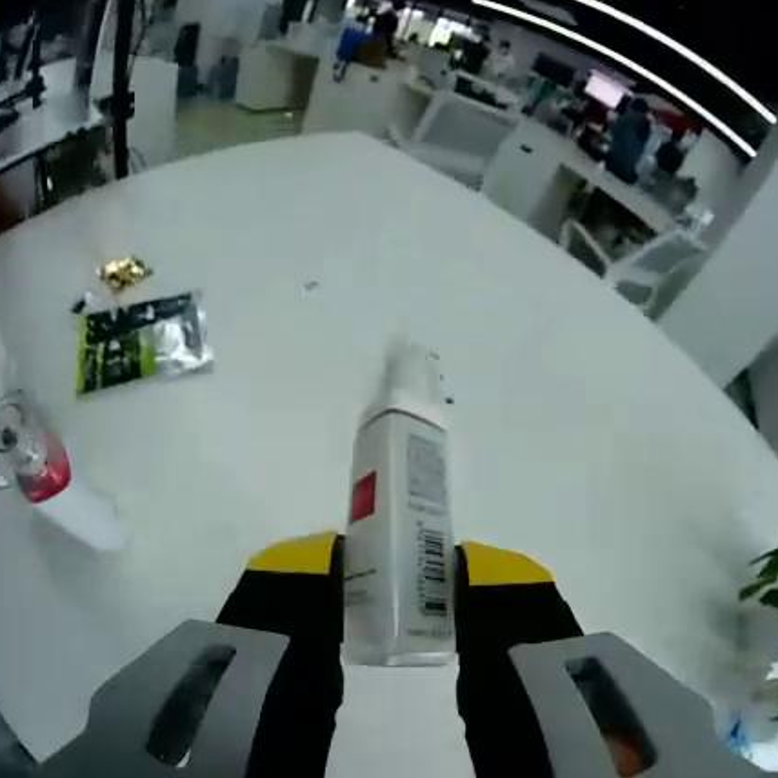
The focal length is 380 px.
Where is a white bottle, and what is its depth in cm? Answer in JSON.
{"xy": [400, 544], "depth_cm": 9.3}
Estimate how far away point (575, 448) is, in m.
0.44
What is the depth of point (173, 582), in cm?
22.0
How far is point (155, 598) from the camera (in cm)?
20.6
